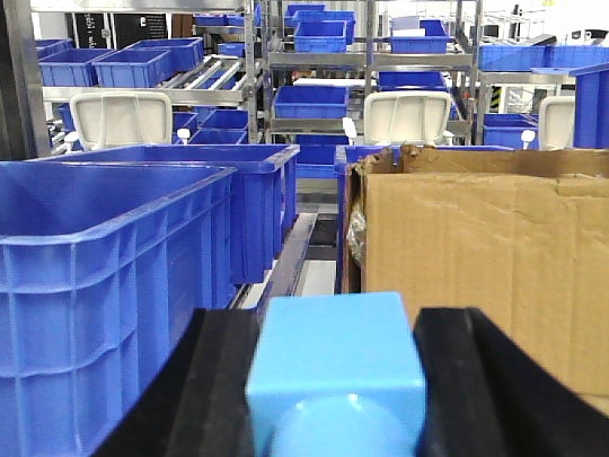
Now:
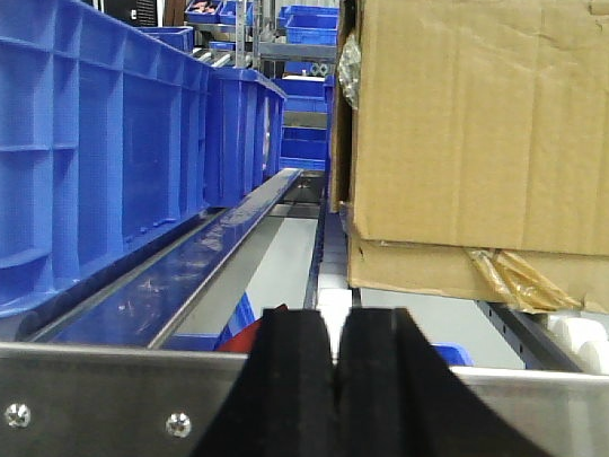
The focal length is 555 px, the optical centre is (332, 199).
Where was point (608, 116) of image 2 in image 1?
[576, 279]
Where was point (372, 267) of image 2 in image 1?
hidden
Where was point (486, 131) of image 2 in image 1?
[474, 289]
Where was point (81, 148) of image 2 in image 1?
[138, 322]
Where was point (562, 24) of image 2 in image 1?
[534, 203]
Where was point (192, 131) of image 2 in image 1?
[219, 234]
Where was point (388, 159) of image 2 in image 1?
hidden
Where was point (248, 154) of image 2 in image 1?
[268, 231]
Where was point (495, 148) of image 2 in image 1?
[482, 303]
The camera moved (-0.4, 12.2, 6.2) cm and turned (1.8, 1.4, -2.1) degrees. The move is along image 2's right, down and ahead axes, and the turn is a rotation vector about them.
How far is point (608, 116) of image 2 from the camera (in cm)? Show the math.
Same point in image 1: (576, 279)
Lens distortion: small
With the camera's turn undone = (576, 279) rotated by (-1.8, -1.4, 2.1) degrees = (558, 305)
Disparity in y = 305 - 116 = 189 px
Pixels from centre = 305 - 199 = 106 px
Depth = (focal length * move down - pixels from centre * move ahead) / disparity = (555 * 12.2 - 106 * 6.2) / 189 = (6771 - 657.2) / 189 = 6113.8 / 189 = 32.3 cm
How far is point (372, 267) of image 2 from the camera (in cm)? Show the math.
Same point in image 1: hidden, so can't triangulate
Estimated depth: about 36.2 cm
